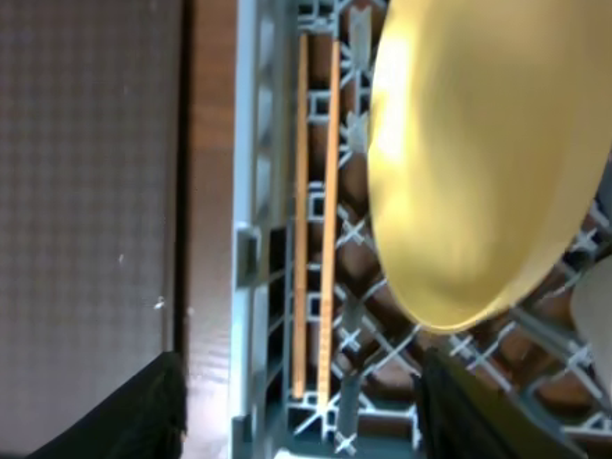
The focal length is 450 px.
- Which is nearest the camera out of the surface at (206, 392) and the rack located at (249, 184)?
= rack located at (249, 184)
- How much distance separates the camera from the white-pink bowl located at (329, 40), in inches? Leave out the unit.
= Not found
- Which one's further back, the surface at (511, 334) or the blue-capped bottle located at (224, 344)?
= Blue-capped bottle not found
